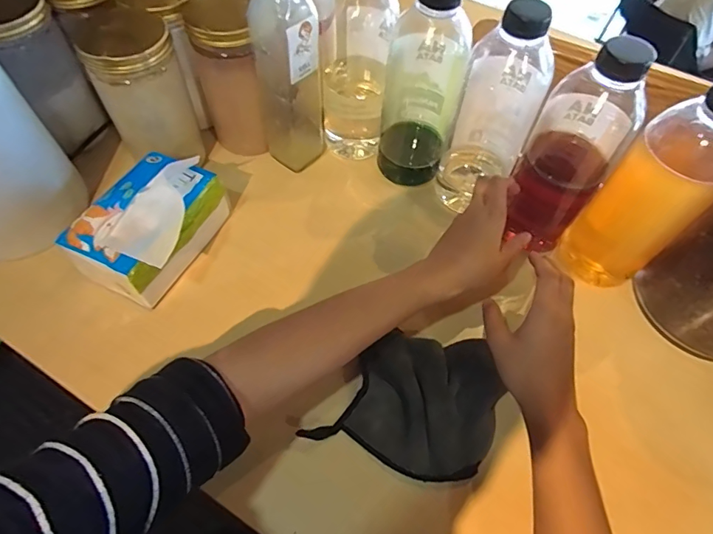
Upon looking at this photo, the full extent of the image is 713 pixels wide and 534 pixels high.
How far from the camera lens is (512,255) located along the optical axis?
44.5 centimetres

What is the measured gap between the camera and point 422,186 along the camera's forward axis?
1.897 feet

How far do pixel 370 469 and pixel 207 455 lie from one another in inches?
5.96

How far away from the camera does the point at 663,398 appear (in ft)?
1.462

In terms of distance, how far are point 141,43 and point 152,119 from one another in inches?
3.58

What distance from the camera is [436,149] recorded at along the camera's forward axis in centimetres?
54.4

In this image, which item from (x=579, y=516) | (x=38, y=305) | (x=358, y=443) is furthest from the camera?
(x=38, y=305)

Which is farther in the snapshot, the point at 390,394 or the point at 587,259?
the point at 587,259

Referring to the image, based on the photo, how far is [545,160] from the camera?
51.8 centimetres

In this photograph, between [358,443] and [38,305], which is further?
[38,305]

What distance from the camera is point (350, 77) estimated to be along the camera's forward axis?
0.558m

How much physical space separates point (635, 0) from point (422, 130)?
2452 mm

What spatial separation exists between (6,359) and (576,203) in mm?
1599

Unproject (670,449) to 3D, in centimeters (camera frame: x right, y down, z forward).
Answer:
(29.4, 17.1, 42.1)

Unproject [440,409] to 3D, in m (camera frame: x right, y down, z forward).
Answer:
(0.076, 0.129, 0.406)

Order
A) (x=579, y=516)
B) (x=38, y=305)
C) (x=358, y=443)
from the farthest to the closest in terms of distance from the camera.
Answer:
(x=38, y=305), (x=358, y=443), (x=579, y=516)

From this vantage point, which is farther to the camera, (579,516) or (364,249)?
(364,249)

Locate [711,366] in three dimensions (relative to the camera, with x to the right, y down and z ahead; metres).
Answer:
(0.363, 0.102, 0.459)

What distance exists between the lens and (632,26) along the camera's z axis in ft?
7.386

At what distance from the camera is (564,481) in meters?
0.318

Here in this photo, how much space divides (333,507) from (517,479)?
166mm

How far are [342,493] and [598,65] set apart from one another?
0.421 metres

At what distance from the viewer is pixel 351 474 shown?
0.399 m
